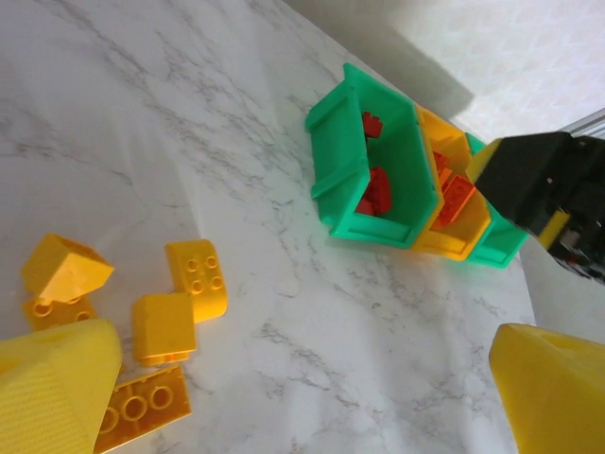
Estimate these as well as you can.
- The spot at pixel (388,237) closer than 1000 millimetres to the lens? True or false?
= True.
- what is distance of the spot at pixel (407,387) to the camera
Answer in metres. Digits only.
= 0.394
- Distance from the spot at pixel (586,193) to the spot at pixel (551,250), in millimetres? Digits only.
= 42
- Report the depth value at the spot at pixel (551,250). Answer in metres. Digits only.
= 0.230
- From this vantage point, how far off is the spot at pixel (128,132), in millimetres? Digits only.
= 298
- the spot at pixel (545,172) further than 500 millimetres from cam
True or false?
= False.
